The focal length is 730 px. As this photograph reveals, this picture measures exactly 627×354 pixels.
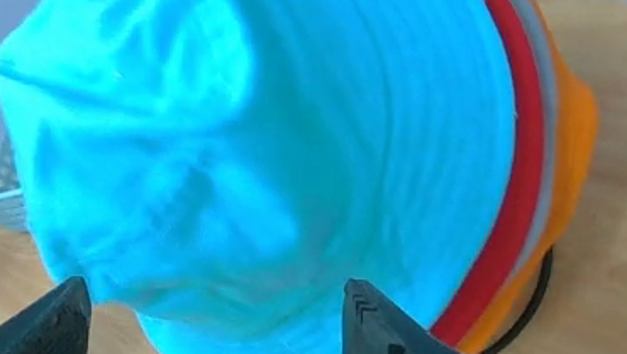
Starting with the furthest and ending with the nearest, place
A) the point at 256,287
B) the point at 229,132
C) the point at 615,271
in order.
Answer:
the point at 615,271 → the point at 256,287 → the point at 229,132

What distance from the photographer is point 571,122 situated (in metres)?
0.309

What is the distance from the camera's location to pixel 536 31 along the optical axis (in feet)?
0.997

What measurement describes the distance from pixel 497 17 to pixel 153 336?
0.221m

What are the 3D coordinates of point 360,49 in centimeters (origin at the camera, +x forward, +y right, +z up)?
(27.6, 1.6, 4.7)

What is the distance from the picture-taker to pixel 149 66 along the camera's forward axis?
0.814ft

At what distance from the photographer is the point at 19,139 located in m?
0.255

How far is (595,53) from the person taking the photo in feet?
1.532

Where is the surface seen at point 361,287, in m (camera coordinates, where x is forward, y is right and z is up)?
(0.145, 0.009, -0.022)

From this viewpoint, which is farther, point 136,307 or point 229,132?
point 136,307

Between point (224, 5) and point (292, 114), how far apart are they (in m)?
0.043

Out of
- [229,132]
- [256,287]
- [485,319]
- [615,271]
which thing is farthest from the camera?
[615,271]

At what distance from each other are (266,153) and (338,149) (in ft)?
0.106

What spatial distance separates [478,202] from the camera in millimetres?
283

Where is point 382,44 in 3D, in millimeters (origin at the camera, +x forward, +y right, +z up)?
(283, 25, 50)

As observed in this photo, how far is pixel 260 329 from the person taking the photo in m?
0.288

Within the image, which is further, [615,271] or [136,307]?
[615,271]

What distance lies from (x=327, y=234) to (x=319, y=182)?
2.0 cm

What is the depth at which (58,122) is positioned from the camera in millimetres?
242

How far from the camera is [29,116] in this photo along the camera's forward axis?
0.820 ft

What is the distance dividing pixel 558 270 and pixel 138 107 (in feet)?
0.888

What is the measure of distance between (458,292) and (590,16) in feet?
0.879
